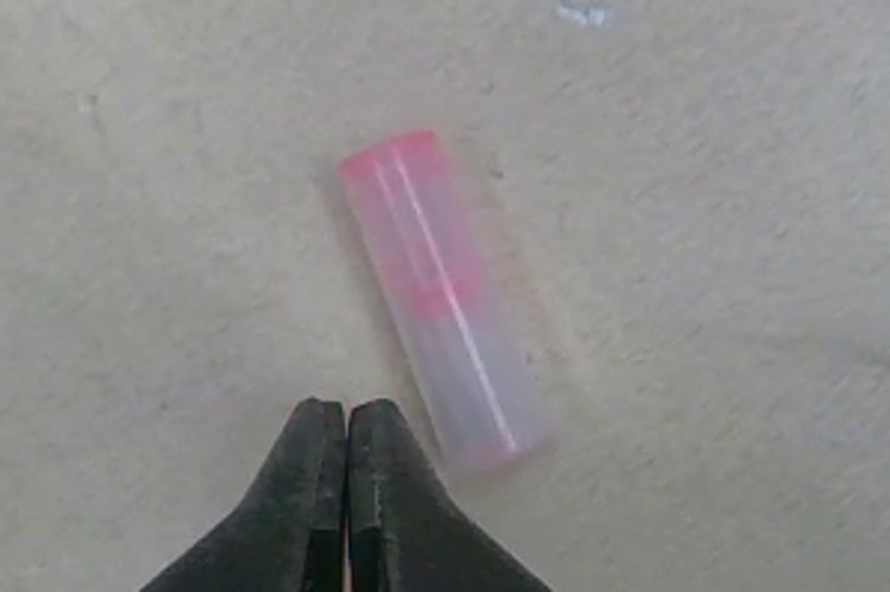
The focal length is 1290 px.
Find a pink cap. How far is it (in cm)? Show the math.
Position in the image: (403, 182)
Opposite edges: (386, 140), (503, 461)
Size in pixels = sqrt((503 - 386)^2 + (461 - 140)^2) = 342 px
Physical size: about 4.1 cm
Distance from the camera = focal length * physical size / size in pixels = 1290 * 4.1 / 342 = 15.5 cm
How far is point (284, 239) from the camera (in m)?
0.158
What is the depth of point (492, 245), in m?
0.156
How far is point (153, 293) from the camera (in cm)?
16.0
